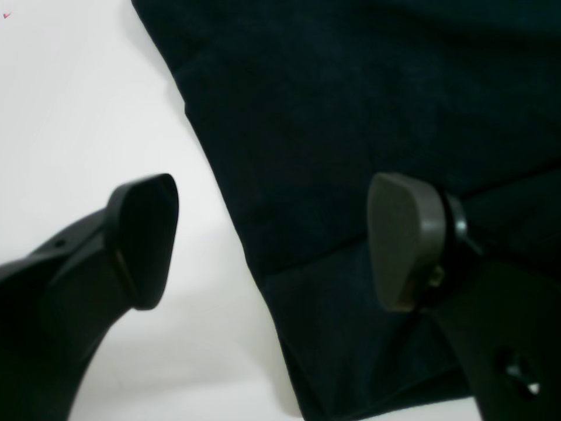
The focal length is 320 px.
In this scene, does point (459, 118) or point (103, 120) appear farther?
point (103, 120)

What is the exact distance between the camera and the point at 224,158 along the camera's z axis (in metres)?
0.17

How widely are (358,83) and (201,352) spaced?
0.18m

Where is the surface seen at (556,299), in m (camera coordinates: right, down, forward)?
(0.047, 0.015, 0.053)

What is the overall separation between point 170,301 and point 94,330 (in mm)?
134

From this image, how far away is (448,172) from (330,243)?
0.211ft

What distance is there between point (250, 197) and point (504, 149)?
0.394ft

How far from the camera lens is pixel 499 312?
0.06 m

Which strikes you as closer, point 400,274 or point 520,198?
point 400,274

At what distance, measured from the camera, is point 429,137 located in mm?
145

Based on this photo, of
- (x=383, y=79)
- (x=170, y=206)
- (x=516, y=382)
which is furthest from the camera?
(x=383, y=79)

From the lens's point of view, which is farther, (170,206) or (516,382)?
(170,206)

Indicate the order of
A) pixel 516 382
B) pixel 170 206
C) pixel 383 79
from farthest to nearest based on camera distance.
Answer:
pixel 383 79, pixel 170 206, pixel 516 382

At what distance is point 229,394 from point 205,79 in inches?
7.39

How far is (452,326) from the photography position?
2.99 inches

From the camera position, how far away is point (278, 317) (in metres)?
0.18

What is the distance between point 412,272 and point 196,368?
177mm

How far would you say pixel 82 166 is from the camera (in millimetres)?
207

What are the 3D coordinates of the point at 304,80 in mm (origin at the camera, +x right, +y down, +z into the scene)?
(12, -64, 158)

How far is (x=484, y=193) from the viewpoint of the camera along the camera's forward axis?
141 millimetres

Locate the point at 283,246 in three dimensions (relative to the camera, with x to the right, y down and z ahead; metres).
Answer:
(0.001, 0.019, 0.172)

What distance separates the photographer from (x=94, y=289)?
7.2 centimetres

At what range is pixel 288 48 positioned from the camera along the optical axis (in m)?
0.16
